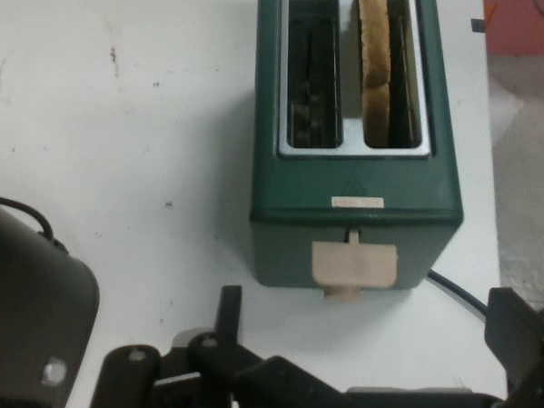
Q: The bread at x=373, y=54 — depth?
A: It's 12.5 in away.
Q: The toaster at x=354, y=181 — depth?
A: It's 13.1 in away.
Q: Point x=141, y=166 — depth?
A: It's 20.7 in away.
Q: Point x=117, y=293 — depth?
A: It's 18.7 in away.
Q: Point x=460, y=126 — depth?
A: It's 21.0 in away.
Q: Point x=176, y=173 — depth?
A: It's 20.6 in away.
